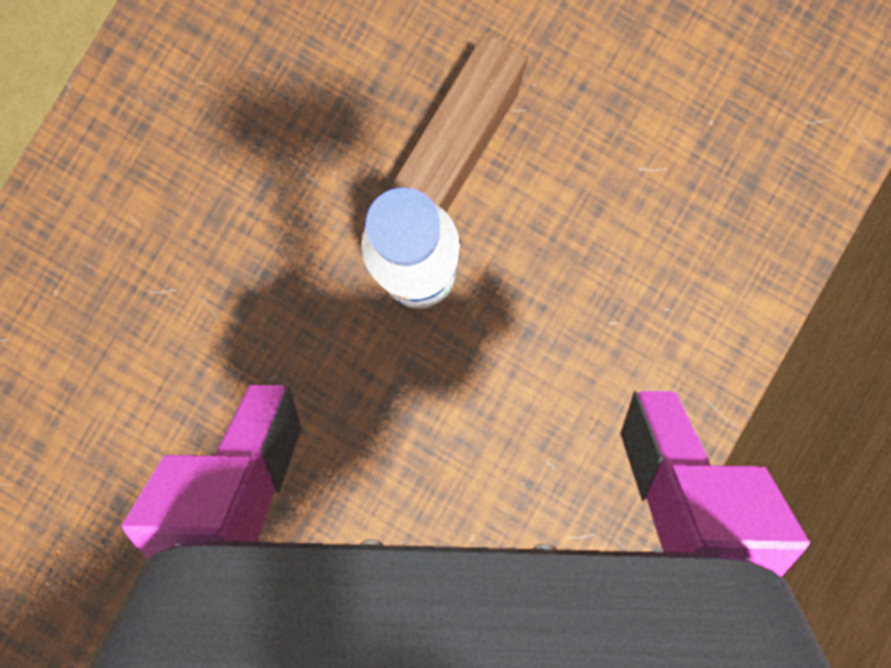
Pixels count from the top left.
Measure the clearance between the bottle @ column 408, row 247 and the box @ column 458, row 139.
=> Around 0.7 centimeters.
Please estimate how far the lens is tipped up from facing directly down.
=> Around 2 degrees.
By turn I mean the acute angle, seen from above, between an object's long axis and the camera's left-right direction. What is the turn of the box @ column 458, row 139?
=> Around 59 degrees.
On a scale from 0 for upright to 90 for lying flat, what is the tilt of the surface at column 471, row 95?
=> Around 90 degrees.
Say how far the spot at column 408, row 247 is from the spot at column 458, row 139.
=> Around 11.8 centimeters.
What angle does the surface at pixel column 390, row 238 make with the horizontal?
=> Around 0 degrees.
